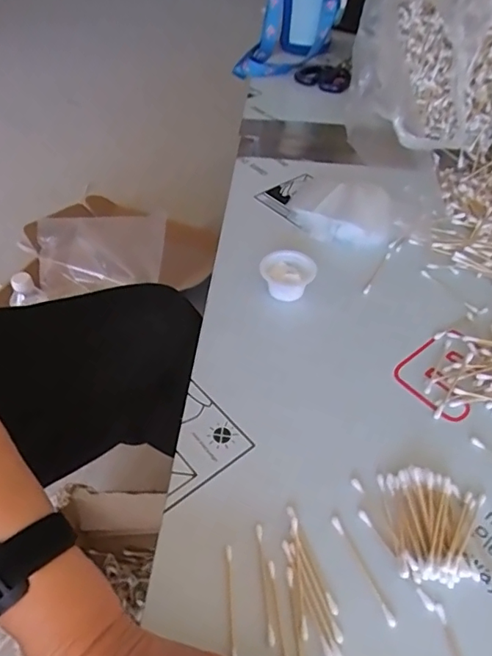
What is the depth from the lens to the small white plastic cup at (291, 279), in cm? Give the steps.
Opposite edges: (259, 270), (317, 270)
Real span parallel to the image plane: about 5.7 cm
Span in pixels = 317 - 259 = 58 px
Focal length: about 510 px
Depth = focal length * real span / span in pixels = 510 * 5.7 / 58 = 50.1 cm
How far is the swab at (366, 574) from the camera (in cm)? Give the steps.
Opposite edges: (333, 514), (395, 626)
Real span parallel to the image plane: about 8.4 cm
Span in pixels = sqrt((395 - 333)^2 + (626 - 514)^2) = 128 px
Depth = focal length * real span / span in pixels = 510 * 8.4 / 128 = 33.5 cm
